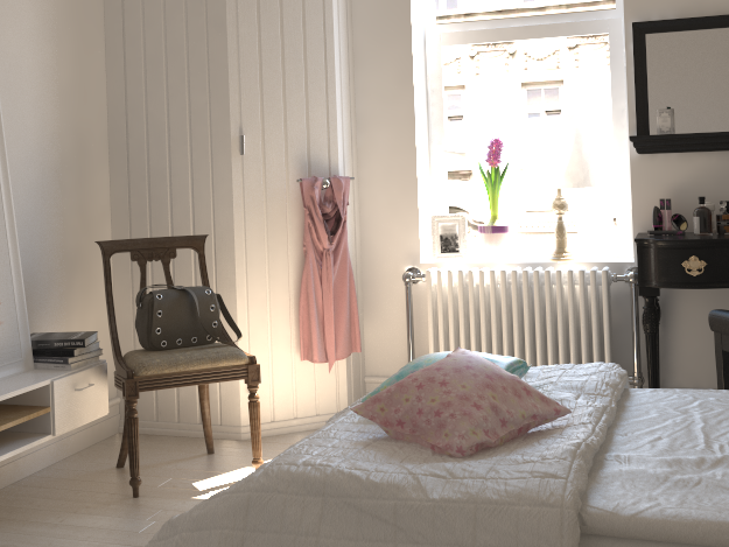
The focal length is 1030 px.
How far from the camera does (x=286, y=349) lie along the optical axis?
180 inches

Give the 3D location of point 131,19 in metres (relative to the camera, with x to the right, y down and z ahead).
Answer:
(-1.04, -1.13, 4.46)

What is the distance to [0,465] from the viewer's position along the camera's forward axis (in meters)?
3.86

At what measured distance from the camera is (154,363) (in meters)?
3.76

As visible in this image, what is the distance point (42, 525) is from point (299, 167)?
186cm

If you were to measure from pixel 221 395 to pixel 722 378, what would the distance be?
79.6 inches

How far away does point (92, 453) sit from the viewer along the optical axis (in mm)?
4332

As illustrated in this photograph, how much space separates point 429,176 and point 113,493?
7.14 feet

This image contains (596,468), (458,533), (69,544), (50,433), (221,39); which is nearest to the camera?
(458,533)

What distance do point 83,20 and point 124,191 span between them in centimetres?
78

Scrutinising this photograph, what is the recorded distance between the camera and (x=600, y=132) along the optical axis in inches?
189

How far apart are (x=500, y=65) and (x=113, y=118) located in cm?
184

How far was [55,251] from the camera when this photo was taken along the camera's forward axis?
4.18m

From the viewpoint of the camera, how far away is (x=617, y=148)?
4.78 m

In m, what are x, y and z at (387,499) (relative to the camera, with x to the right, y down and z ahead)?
(0.04, 0.45, 2.11)

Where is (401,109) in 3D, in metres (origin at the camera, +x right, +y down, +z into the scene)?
(0.18, -0.77, 4.81)

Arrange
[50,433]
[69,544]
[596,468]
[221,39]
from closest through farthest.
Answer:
[596,468]
[69,544]
[50,433]
[221,39]

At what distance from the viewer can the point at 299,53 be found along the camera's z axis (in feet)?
14.7

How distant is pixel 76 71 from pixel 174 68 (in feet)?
1.39

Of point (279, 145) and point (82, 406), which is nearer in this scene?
point (82, 406)

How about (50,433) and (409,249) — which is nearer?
(50,433)

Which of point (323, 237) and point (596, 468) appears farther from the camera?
point (323, 237)

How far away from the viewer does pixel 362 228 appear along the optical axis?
16.2ft
